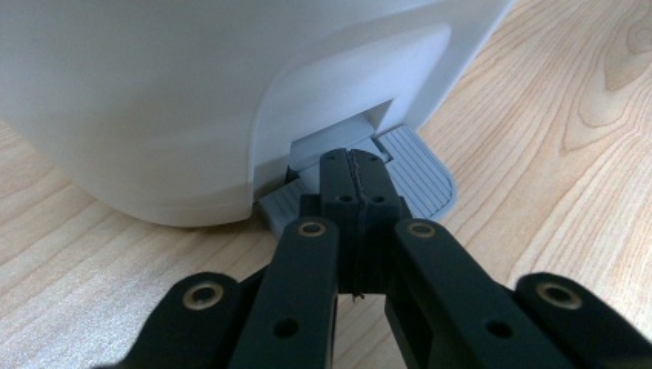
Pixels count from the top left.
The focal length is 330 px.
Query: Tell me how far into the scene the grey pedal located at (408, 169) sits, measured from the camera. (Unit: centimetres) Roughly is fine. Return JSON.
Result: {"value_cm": 12}
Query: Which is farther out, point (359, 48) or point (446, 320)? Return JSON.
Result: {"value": "point (359, 48)"}
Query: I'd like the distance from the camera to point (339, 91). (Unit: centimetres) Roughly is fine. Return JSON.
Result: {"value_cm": 9}
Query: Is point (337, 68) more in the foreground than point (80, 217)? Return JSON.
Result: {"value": true}
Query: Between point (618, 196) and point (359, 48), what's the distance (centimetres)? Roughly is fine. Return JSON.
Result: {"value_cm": 15}
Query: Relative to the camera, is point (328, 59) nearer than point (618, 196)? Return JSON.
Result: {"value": true}
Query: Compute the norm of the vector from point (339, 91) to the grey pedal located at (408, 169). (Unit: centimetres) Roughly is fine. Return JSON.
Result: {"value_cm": 5}
